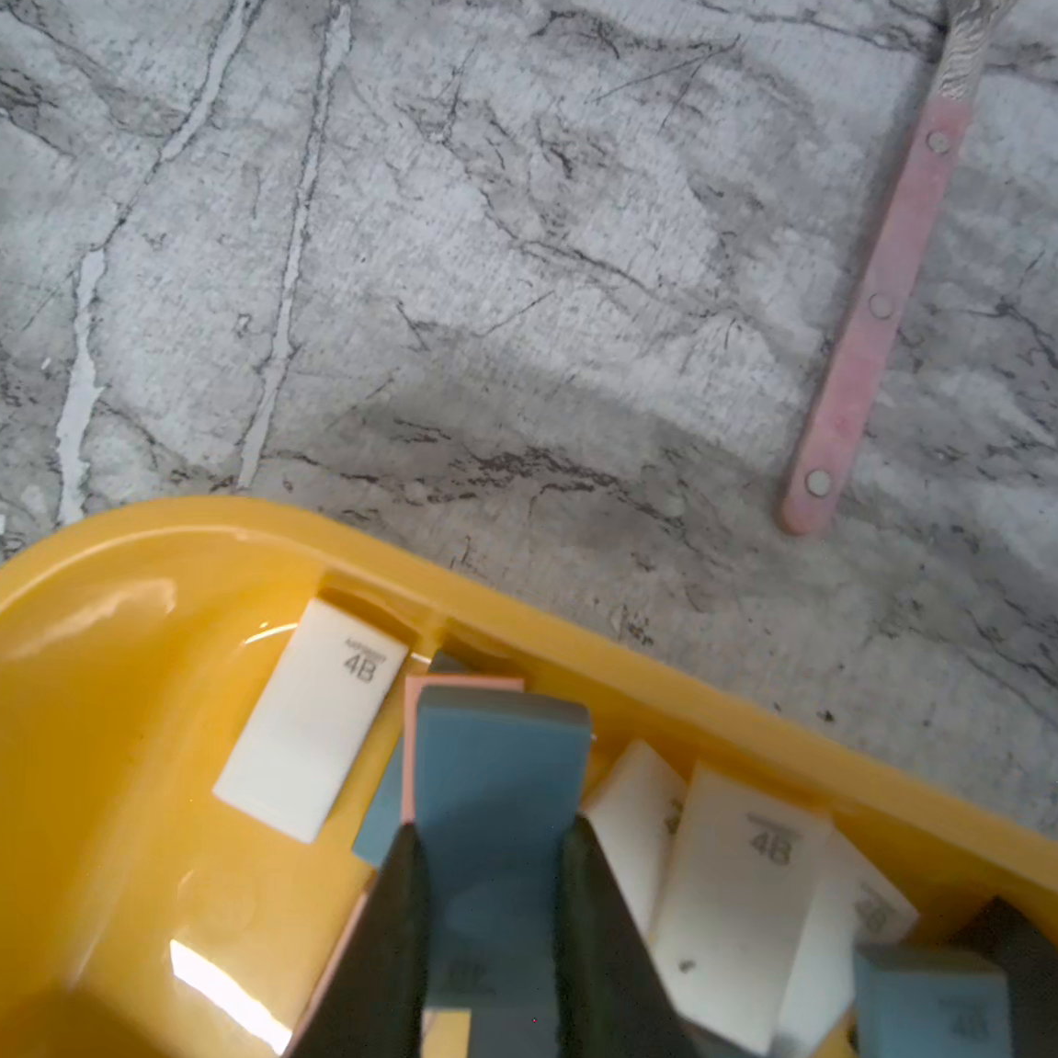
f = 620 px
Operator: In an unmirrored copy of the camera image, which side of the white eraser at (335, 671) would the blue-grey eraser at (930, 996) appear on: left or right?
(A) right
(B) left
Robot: (A) right
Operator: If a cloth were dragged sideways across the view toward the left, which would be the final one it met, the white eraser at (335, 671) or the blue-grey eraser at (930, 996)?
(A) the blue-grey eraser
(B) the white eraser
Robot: (B) the white eraser
